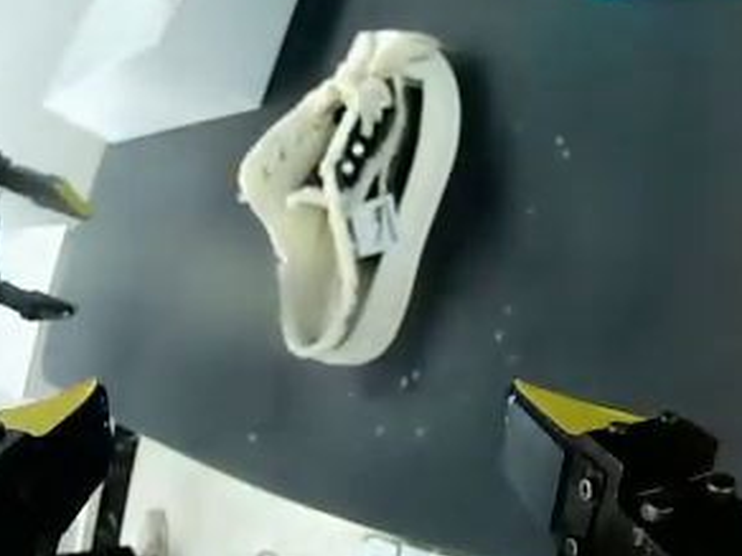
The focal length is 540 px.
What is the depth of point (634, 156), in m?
0.29
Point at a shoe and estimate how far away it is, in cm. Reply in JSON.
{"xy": [359, 199], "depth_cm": 33.6}
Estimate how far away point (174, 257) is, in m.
0.59
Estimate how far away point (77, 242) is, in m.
0.80
